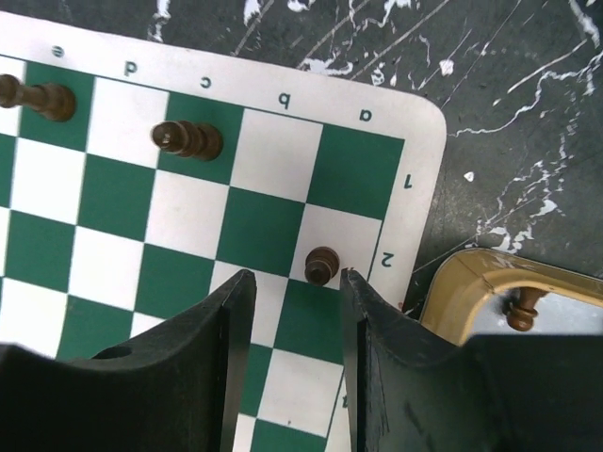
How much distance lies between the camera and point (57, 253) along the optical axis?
8.35 inches

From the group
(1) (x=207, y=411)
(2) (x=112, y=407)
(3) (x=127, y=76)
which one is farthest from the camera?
(3) (x=127, y=76)

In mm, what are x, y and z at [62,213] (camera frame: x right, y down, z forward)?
(-120, -6, 209)

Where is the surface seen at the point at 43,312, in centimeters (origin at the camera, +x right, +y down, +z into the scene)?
(-13.5, 4.5, 21.7)

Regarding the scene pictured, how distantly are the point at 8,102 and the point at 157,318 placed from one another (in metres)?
0.12

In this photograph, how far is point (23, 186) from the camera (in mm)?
210

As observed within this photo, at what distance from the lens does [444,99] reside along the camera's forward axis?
17.7 cm

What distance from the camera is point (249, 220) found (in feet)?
0.64

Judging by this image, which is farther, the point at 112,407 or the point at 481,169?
the point at 481,169

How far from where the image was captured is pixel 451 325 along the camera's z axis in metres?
0.14

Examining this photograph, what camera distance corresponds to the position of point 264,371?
20.4 cm

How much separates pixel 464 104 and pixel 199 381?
0.514 ft

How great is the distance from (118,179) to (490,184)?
0.573ft

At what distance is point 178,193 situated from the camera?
19.8 centimetres

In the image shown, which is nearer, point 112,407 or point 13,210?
point 112,407

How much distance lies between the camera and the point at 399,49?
17.7cm

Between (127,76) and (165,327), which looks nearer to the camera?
(165,327)

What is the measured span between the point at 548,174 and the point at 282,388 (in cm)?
16.0

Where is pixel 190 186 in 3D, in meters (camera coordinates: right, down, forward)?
(-0.053, -0.019, 0.197)

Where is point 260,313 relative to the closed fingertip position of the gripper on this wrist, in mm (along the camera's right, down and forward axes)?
(-18, 24, 51)

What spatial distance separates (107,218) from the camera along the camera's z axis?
0.674 ft

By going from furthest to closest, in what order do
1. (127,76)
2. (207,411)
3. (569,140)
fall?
1. (127,76)
2. (569,140)
3. (207,411)

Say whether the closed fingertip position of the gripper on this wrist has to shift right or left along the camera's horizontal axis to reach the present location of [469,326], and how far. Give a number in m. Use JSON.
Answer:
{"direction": "right", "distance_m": 0.058}

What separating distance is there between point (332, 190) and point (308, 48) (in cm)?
6.4

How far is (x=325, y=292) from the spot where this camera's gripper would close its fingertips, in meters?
0.05

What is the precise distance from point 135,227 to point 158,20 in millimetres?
98

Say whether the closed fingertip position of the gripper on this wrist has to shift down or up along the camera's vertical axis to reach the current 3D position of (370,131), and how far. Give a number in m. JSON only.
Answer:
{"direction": "up", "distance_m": 0.061}
